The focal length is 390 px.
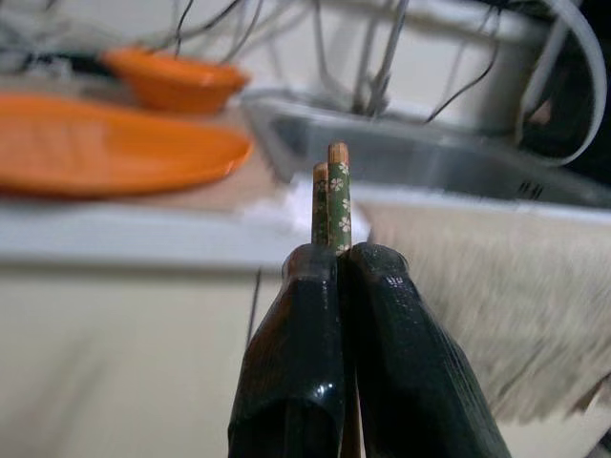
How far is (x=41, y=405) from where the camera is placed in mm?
311

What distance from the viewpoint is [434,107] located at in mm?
872

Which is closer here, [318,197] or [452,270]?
[318,197]

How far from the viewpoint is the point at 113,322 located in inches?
11.14

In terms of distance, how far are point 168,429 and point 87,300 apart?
0.169 meters

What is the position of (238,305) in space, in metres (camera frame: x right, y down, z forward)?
(-0.055, 0.059, 0.302)

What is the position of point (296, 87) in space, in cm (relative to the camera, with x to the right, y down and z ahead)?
(-2.5, -29.1, 78.2)

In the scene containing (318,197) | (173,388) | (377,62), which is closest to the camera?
(318,197)

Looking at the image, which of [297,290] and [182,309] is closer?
[297,290]

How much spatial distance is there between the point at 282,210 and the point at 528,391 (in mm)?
382

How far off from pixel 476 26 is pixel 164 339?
81.2cm

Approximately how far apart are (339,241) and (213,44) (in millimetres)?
704

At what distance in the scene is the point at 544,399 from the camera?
1.539 ft

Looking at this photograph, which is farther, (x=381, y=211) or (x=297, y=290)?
(x=381, y=211)

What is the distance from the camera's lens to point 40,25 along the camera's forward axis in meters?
0.623

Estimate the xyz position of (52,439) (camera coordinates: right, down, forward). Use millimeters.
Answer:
(-222, 182, 333)

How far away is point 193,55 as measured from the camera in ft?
2.296

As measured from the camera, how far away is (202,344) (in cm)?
31.6

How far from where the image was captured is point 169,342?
0.306 meters

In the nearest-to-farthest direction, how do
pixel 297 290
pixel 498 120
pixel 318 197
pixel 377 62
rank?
pixel 297 290, pixel 318 197, pixel 377 62, pixel 498 120

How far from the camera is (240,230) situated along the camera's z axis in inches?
9.88

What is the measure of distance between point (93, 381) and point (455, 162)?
0.720 meters

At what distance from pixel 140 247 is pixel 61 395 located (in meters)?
0.170
